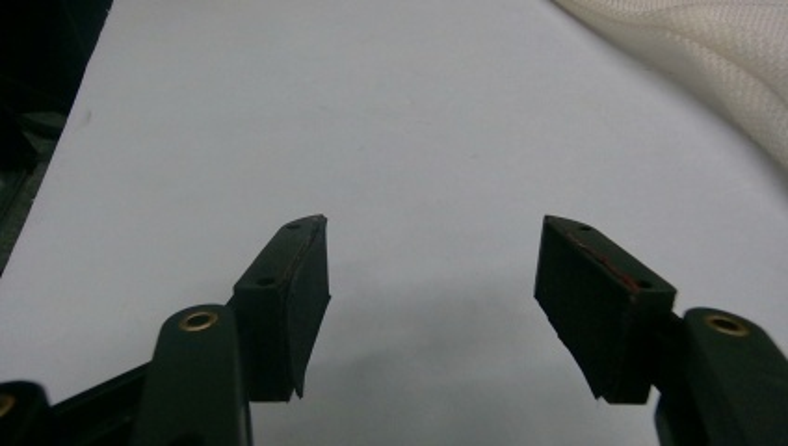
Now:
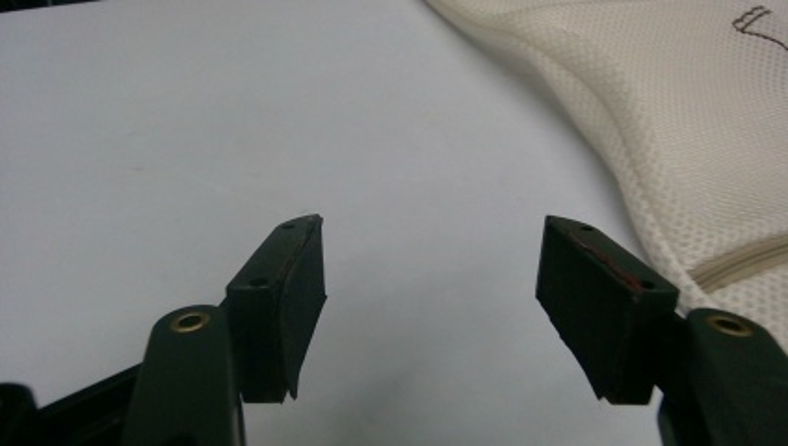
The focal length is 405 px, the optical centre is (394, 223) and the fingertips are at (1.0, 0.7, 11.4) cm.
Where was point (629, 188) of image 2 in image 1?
out of view
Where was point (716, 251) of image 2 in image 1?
out of view
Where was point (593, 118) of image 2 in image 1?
[758, 103]
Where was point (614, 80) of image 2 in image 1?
[785, 68]
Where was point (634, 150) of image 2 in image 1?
out of view
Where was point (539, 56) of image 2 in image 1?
[697, 47]
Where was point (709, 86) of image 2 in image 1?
out of view
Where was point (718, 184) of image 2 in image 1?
out of view
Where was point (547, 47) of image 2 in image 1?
[706, 39]
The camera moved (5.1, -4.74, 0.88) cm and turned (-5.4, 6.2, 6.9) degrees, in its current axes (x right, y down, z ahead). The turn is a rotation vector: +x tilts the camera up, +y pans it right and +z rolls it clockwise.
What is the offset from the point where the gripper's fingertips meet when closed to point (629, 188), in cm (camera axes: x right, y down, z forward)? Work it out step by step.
Match in image 1: out of view, so can't triangulate
Depth by eye: about 18.8 cm
Right of the camera = (x - centre x) * depth / focal length = (629 - 394) * 18.8 / 405 = 10.9 cm
Down from the camera = (y - centre y) * depth / focal length = (188 - 223) * 18.8 / 405 = -1.6 cm
Offset = (right, down, depth) - fingertips = (10.9, -1.6, 18.8) - (1.0, 0.7, 11.4) = (9.9, -2.3, 7.4) cm
If I closed now, would that point be between the fingertips? no
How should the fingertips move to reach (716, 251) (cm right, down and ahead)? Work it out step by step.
Match in image 1: out of view, so can't triangulate
Depth by eye: about 17.1 cm
Right of the camera: about 13.8 cm
Down from the camera: about 1.2 cm
Offset = (right, down, depth) - fingertips = (13.8, 1.2, 17.1) - (1.0, 0.7, 11.4) = (12.8, 0.5, 5.7) cm
If I closed now, would that point be between the fingertips? no
